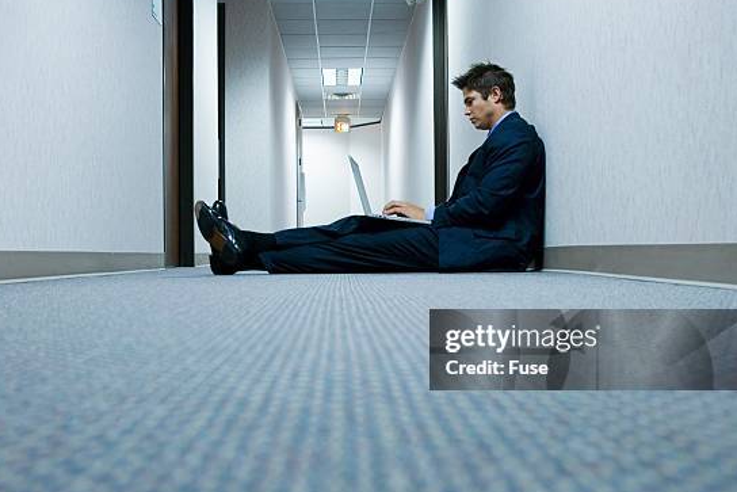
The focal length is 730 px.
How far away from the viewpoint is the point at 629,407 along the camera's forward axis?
1.45 ft

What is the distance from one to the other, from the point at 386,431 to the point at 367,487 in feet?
0.30

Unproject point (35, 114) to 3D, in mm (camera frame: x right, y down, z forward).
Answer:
(-1074, -424, 2341)

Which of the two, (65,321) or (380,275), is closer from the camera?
(65,321)

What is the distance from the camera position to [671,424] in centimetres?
40

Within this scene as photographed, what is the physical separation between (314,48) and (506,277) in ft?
18.8

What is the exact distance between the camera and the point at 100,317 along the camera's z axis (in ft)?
3.34

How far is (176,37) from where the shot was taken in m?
4.29

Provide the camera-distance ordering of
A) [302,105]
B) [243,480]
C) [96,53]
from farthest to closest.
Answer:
[302,105], [96,53], [243,480]

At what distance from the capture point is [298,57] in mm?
7876

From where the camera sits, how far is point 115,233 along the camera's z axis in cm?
314

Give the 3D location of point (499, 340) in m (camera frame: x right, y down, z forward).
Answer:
(0.09, 0.06, 0.50)

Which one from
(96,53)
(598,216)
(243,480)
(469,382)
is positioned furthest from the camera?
(96,53)

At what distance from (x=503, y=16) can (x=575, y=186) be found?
1309mm

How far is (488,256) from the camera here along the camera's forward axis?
2596 mm

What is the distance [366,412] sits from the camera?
43 centimetres

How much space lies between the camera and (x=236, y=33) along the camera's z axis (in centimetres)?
617

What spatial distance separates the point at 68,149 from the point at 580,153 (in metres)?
1.81

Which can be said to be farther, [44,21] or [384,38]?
[384,38]

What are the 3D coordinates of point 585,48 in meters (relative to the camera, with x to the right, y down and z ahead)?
(0.72, -0.65, 2.43)

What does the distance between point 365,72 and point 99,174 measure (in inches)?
235

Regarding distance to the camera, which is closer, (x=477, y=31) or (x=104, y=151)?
(x=104, y=151)

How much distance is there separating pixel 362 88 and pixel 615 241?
7590 mm
